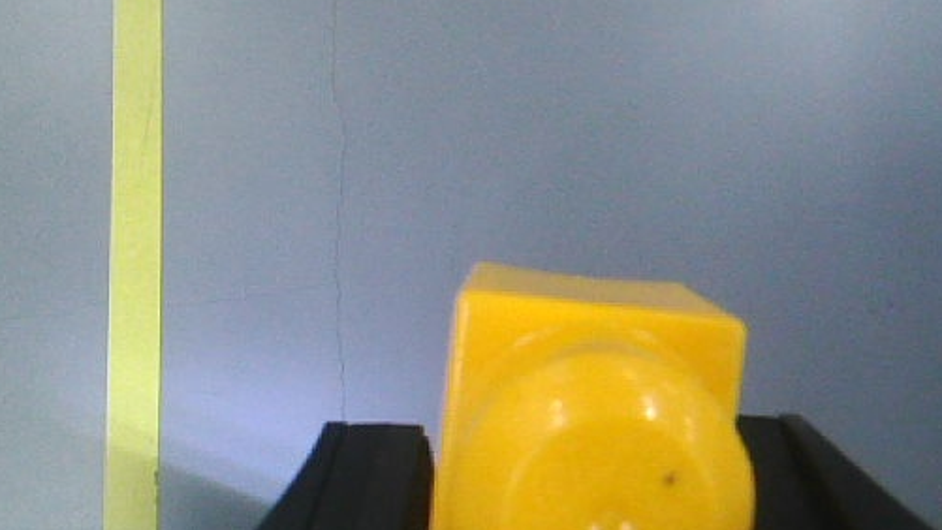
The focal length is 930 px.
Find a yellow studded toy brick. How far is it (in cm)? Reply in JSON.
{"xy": [589, 515], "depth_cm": 9.4}
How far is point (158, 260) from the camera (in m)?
1.096
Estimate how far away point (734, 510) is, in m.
0.094
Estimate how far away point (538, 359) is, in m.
0.108
